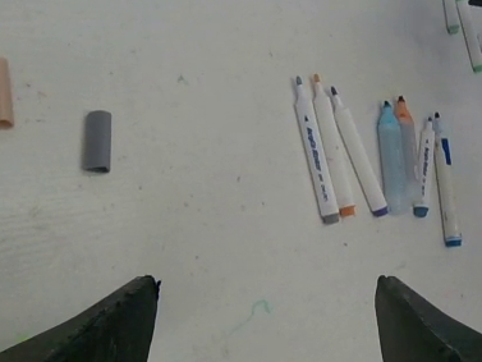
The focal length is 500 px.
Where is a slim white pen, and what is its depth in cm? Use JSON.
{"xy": [329, 210], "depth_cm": 36.2}
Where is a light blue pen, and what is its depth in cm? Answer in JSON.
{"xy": [391, 143], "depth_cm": 43.2}
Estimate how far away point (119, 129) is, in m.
0.266
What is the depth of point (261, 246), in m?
0.321
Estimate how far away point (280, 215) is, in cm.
33.7
